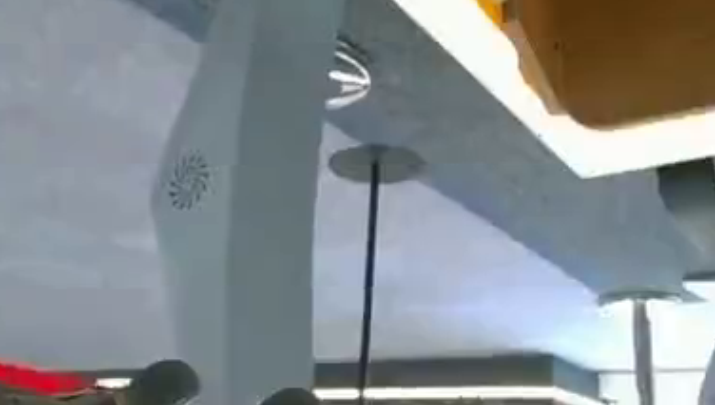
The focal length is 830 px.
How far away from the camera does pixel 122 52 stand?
78.14 inches

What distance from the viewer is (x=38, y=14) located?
6.052 ft

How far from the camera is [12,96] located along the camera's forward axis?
2.223 meters

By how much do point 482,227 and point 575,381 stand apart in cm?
249.2

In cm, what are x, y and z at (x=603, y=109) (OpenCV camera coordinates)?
(5.5, -2.1, 19.4)

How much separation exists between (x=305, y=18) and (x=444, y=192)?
1364mm

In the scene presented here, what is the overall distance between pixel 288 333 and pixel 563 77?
43.61 inches

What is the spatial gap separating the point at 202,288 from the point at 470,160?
4.656 feet

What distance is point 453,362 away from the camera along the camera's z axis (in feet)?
17.178

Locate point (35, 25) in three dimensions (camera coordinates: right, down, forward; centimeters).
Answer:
(-76.5, -42.0, 189.0)

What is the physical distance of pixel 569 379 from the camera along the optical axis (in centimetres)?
510.4

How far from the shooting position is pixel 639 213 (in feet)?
9.309

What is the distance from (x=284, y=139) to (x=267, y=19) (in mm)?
200

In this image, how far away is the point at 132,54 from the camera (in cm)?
199.6

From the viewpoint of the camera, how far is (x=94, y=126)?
2373 mm

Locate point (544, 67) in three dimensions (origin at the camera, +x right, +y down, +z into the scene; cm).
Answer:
(4.2, -3.1, 19.6)

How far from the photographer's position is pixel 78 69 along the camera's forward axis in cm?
207.3

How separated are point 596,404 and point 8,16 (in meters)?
4.389
